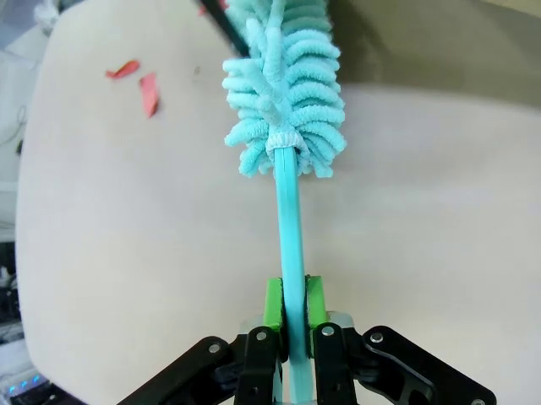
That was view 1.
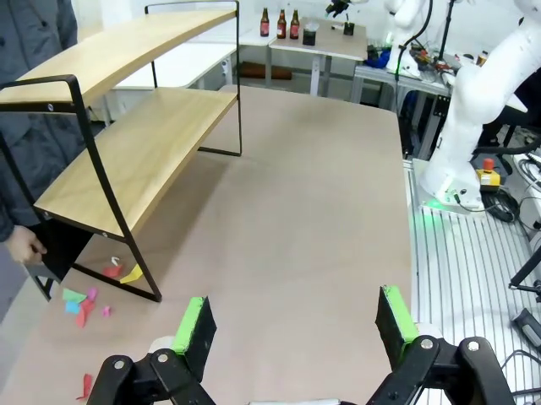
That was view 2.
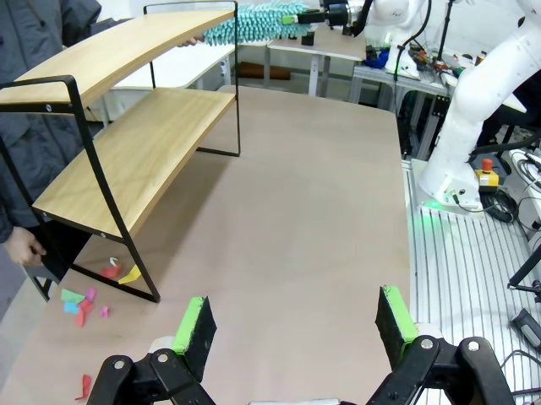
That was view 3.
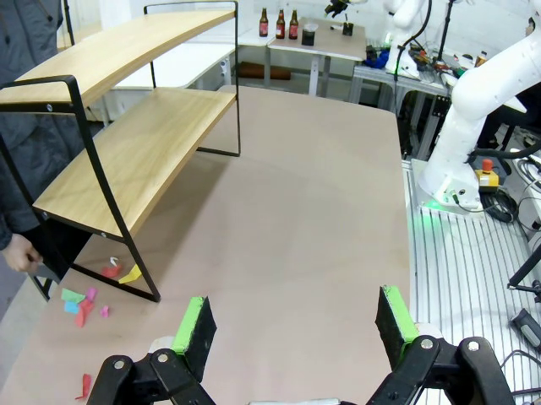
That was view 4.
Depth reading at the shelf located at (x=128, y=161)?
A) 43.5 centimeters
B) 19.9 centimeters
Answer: A
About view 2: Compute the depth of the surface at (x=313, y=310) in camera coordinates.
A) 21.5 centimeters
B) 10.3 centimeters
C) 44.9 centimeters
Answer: C
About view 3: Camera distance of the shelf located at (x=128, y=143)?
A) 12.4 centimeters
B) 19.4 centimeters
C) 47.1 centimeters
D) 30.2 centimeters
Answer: C
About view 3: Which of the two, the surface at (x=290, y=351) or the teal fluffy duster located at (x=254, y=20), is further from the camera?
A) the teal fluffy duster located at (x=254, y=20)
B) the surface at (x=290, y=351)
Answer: A
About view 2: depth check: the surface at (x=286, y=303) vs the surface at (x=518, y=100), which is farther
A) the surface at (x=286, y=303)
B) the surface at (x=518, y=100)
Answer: B
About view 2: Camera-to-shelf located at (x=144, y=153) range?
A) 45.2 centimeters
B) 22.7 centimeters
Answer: A
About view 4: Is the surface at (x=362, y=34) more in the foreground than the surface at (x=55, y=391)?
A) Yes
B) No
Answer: B
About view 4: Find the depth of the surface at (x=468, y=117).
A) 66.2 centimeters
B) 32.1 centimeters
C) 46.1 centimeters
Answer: A
